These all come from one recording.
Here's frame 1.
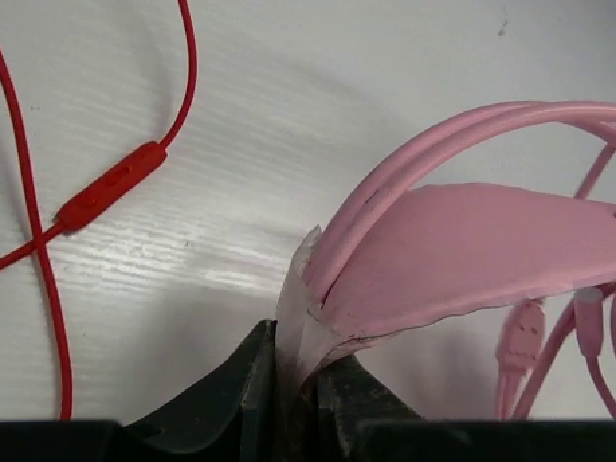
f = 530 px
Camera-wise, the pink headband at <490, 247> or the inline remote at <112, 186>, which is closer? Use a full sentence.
Looking at the pink headband at <490, 247> and the inline remote at <112, 186>, what sits nearer the lens is the pink headband.
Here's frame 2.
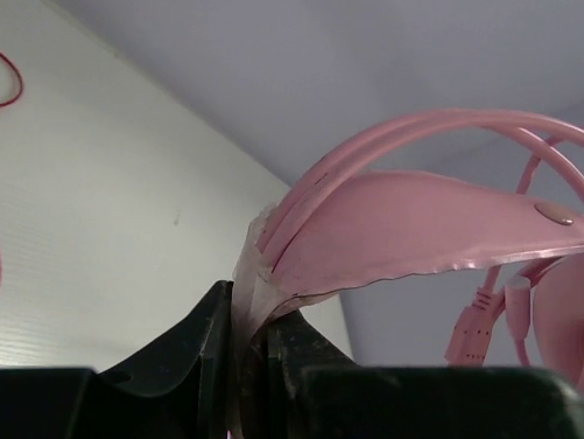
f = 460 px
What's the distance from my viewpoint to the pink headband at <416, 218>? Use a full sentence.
The pink headband at <416, 218> appears at a camera distance of 11.5 centimeters.
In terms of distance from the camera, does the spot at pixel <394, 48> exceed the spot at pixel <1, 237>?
yes
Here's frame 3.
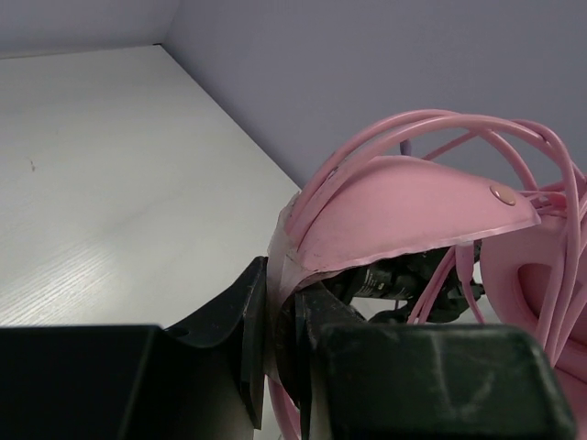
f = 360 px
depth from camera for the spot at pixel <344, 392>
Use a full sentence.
The distance between the lens and the spot at pixel <344, 392> is 3.1 centimeters.
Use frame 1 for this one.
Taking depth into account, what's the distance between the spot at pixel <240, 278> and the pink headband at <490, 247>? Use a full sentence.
The distance separating the spot at pixel <240, 278> and the pink headband at <490, 247> is roughly 10.8 centimeters.
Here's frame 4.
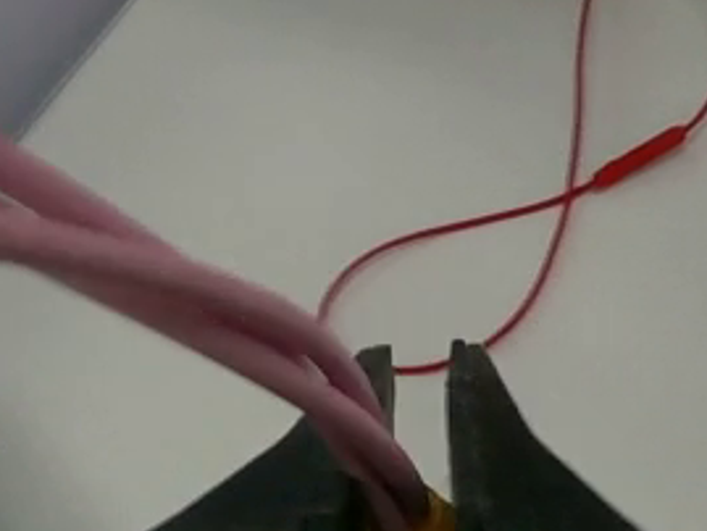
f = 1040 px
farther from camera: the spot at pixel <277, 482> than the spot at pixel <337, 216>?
no
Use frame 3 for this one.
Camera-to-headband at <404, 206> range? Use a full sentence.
From the lens, the headband at <404, 206> is about 11.4 centimeters away.
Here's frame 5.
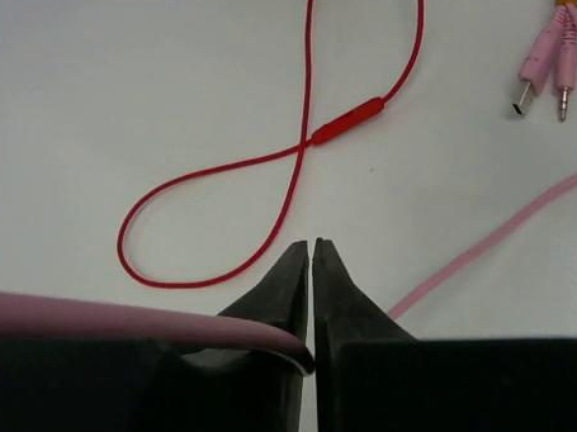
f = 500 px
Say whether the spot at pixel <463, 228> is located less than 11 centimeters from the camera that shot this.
no
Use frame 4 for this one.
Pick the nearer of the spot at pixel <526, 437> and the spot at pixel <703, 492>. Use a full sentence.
Looking at the spot at pixel <526, 437> and the spot at pixel <703, 492>, what sits nearer the lens is the spot at pixel <526, 437>.
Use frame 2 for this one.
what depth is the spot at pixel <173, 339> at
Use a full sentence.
From the look of it, the spot at pixel <173, 339> is 9.2 centimeters from the camera.
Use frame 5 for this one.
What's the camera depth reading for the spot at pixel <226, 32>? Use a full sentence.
The spot at pixel <226, 32> is at a depth of 31.9 centimeters.
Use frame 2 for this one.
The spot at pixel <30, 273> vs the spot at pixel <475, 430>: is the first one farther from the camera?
yes
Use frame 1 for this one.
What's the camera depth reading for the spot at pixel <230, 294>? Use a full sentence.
From where the picture was taken, the spot at pixel <230, 294> is about 19.5 centimeters away.
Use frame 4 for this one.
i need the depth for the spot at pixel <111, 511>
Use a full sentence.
The depth of the spot at pixel <111, 511> is 47.5 centimeters.
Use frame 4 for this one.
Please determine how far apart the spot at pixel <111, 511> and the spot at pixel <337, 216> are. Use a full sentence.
The Euclidean distance from the spot at pixel <111, 511> to the spot at pixel <337, 216> measures 16.5 centimeters.
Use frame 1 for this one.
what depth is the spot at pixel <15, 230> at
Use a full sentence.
The camera sees the spot at pixel <15, 230> at a depth of 16.1 centimeters.
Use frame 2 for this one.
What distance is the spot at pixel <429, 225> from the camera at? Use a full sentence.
The distance between the camera and the spot at pixel <429, 225> comes out to 11.3 centimeters.
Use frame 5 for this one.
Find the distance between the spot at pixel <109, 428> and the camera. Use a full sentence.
The spot at pixel <109, 428> lies at roughly 3.2 centimeters from the camera.
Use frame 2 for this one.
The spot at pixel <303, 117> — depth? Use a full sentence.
From where the picture was taken, the spot at pixel <303, 117> is about 72.2 centimeters away.
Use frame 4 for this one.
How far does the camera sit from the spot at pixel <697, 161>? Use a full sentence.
From where the picture was taken, the spot at pixel <697, 161> is about 39.3 centimeters away.
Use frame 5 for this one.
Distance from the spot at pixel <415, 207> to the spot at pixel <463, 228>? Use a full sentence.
The distance separating the spot at pixel <463, 228> and the spot at pixel <415, 207> is roughly 2.4 centimeters.
